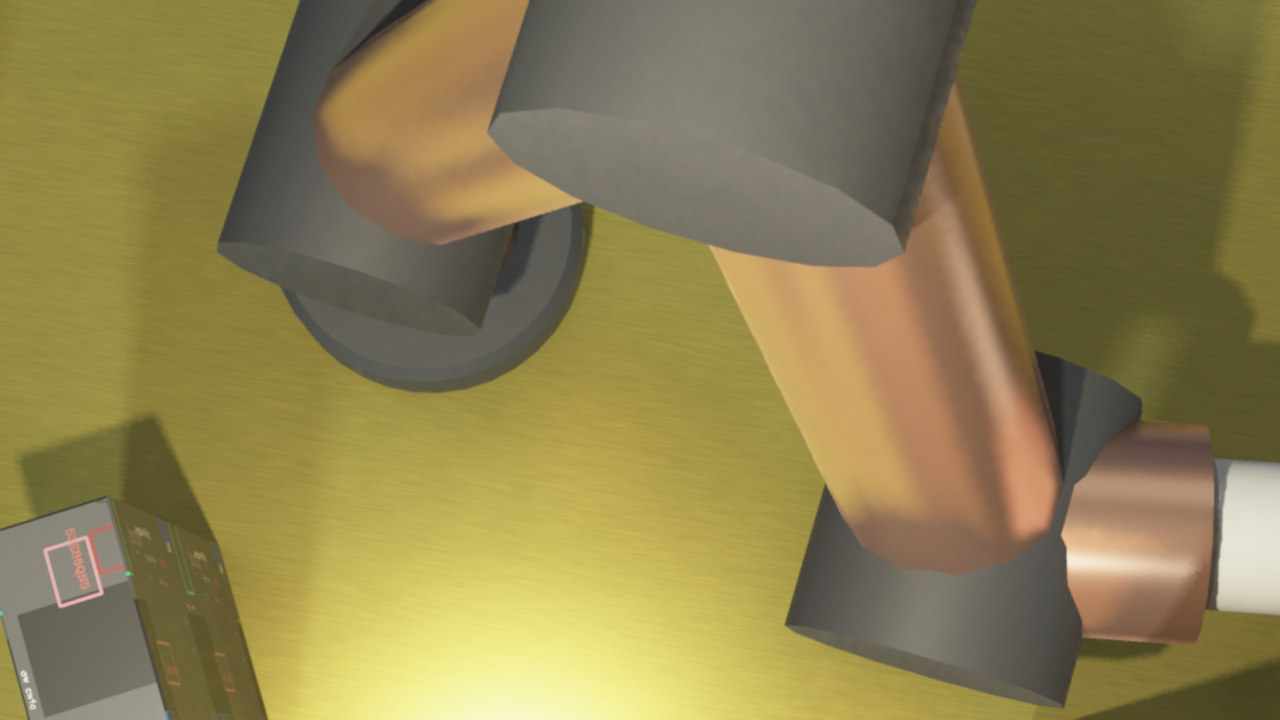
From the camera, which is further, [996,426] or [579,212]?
[579,212]

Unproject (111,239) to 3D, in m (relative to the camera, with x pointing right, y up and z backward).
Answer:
(-0.200, 0.046, -0.853)

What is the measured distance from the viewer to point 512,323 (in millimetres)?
811

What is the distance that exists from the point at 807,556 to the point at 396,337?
0.20 metres

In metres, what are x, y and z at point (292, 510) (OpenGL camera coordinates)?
(-0.129, -0.056, -0.835)

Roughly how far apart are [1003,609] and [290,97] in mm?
263

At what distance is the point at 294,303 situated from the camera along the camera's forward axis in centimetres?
81.5

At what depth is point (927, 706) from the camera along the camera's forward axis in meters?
0.82

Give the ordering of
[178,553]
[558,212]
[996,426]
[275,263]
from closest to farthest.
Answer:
[996,426], [275,263], [178,553], [558,212]

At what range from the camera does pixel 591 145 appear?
44.0 centimetres

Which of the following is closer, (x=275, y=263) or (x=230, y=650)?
(x=275, y=263)

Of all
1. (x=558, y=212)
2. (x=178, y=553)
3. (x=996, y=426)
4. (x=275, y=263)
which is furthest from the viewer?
(x=558, y=212)

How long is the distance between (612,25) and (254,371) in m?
0.45

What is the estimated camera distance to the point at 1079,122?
85.9cm

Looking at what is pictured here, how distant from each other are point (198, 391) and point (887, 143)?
47.0 centimetres

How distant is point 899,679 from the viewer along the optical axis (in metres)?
0.82

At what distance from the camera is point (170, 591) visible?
0.71m

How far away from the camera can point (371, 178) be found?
2.087ft

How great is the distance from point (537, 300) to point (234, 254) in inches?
5.54

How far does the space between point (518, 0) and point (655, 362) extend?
35.6 centimetres

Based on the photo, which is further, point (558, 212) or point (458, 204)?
point (558, 212)

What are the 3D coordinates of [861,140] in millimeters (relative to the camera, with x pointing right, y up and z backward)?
(41, 41, -421)

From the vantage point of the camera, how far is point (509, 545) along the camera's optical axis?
833 mm
